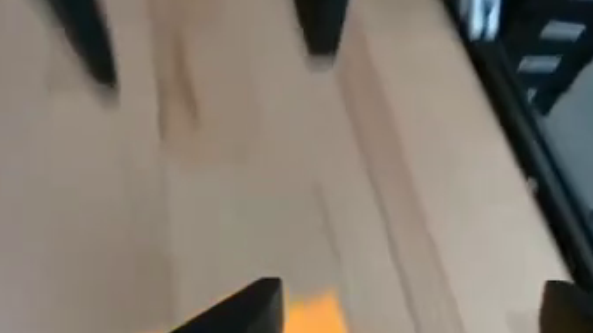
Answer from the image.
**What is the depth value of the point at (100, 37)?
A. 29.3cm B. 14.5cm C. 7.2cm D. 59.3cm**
B

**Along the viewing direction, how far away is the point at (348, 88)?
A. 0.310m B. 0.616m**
A

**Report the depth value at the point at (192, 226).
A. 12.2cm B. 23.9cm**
B

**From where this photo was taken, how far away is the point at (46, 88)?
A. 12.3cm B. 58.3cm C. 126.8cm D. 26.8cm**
D

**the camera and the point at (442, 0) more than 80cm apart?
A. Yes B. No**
B

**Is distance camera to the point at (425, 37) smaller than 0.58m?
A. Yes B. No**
A

